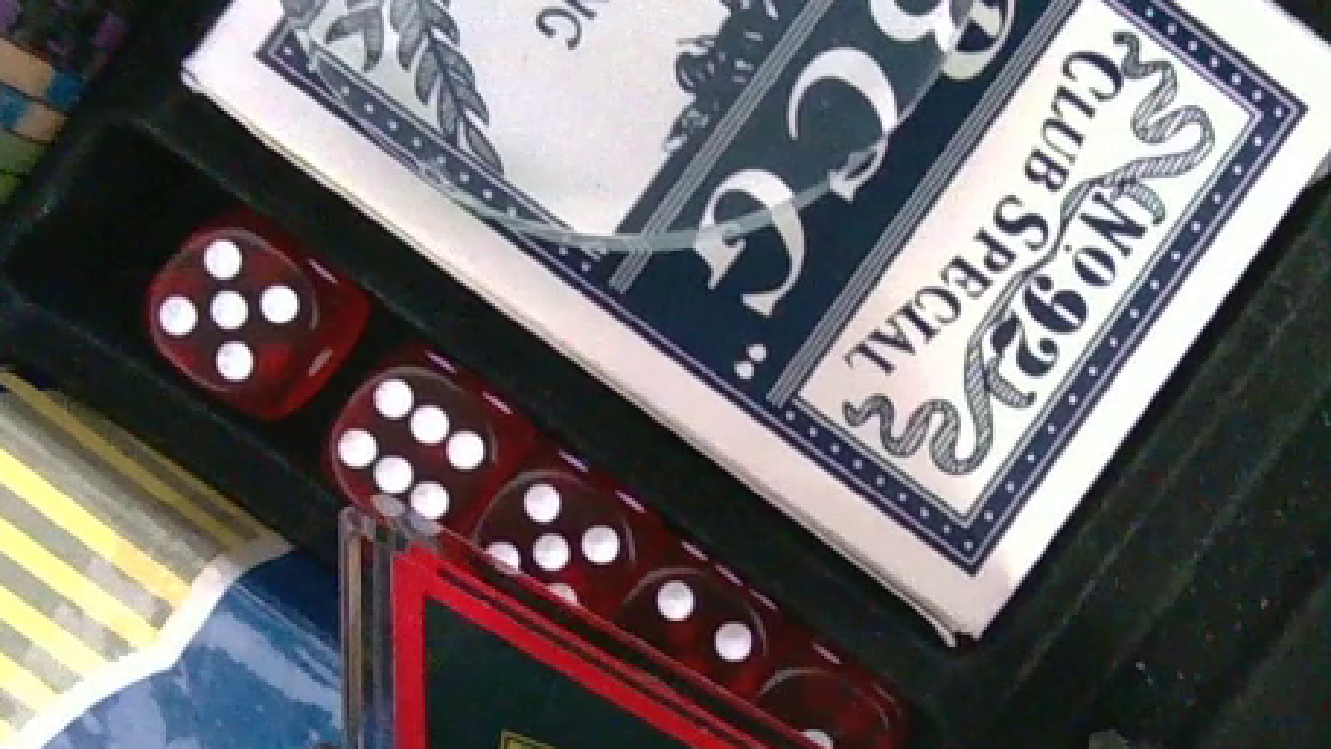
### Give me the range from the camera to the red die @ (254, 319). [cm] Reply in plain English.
The camera is separated from the red die @ (254, 319) by 10.9 centimetres.

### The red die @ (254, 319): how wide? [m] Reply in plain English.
Side to side, the width of the red die @ (254, 319) is about 0.018 metres.

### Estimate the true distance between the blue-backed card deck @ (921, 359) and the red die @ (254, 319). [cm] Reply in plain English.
The estimated distance from the red die @ (254, 319) to the blue-backed card deck @ (921, 359) is 6.3 centimetres.

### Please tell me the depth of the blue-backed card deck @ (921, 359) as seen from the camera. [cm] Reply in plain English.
Along the camera's viewing axis, the blue-backed card deck @ (921, 359) is 10.4 centimetres out.

